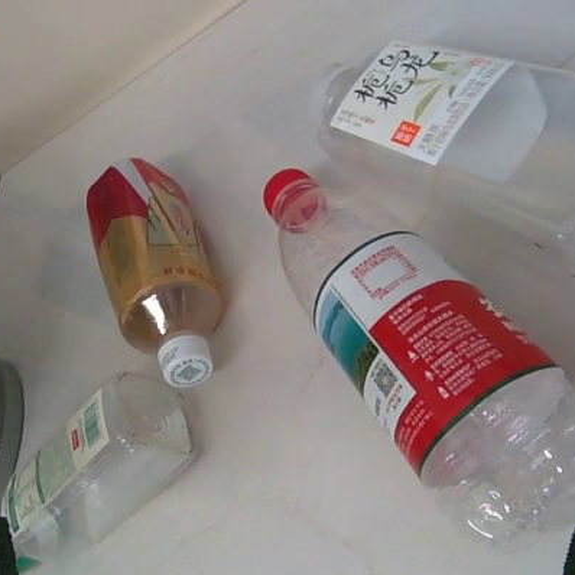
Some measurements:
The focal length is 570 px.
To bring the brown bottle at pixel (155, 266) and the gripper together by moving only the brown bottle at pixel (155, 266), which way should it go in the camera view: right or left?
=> right
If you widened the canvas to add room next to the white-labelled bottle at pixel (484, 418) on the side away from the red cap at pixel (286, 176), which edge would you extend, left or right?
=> right
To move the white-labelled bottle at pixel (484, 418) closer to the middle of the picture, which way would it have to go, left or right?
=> left
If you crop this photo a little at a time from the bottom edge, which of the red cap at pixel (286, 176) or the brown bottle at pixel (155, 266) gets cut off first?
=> the brown bottle
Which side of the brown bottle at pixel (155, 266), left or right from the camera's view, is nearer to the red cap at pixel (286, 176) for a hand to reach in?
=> right
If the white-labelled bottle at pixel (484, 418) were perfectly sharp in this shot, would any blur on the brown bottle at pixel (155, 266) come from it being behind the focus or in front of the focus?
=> behind the focus
